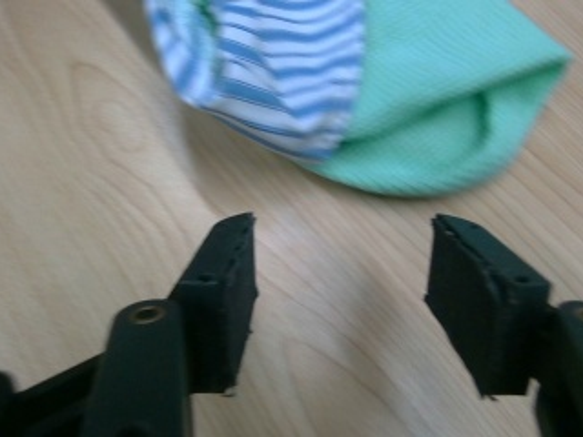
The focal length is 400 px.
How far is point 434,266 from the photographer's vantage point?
0.307 feet

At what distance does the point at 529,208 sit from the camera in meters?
0.144

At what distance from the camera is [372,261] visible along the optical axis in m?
0.133

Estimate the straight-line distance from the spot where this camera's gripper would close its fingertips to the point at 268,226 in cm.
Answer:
3.1

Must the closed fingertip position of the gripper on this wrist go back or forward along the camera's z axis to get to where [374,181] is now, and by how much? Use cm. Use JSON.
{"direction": "forward", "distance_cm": 2.4}

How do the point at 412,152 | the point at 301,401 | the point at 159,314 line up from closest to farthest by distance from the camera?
the point at 159,314 < the point at 301,401 < the point at 412,152

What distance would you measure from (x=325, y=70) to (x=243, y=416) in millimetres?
108

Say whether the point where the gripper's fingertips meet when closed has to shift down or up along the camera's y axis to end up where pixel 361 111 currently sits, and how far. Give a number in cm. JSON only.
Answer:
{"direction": "up", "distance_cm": 4.2}

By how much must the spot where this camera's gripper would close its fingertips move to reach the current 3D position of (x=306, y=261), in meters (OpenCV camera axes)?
(-0.009, 0.008, 0.019)

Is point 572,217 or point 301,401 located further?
point 572,217

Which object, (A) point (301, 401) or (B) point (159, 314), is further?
(A) point (301, 401)

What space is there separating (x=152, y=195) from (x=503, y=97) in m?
0.131

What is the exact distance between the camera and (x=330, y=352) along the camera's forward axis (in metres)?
0.122

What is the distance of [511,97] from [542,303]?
4.15 inches

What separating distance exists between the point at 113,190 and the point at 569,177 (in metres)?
0.170

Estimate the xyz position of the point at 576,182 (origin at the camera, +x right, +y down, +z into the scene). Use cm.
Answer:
(11.2, -1.4, 15.0)

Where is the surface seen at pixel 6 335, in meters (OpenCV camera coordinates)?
(-0.082, 0.034, 0.117)

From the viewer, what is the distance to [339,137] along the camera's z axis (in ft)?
0.426

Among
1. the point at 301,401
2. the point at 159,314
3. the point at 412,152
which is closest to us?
the point at 159,314

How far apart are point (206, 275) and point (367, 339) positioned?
0.232 feet

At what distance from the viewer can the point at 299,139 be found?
0.125m

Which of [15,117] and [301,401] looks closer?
[301,401]

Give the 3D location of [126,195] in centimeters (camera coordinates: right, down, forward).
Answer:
(-5.5, -0.8, 13.5)

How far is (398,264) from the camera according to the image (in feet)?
0.436

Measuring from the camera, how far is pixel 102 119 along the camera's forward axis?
0.144m

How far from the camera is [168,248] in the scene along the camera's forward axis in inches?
5.09

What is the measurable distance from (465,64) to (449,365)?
10.1cm
